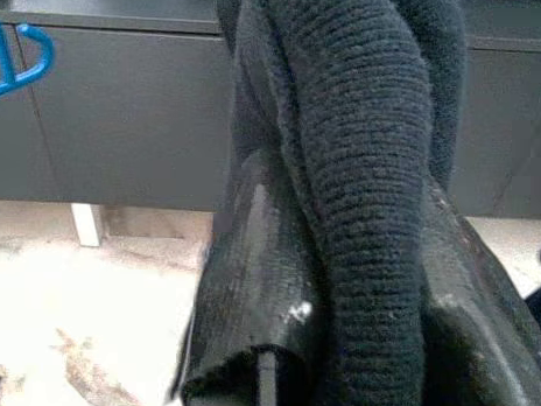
1. camera to the surface at (288, 161) distance pls
Use mm. Roughly is fine. Leave out the unit.
67
2. Point to the dark knit garment, then give the depth in mm. It may not be in the frame, in which case answer "not visible".
(355, 130), 58 mm
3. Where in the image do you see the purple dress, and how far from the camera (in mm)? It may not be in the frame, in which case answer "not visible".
not visible
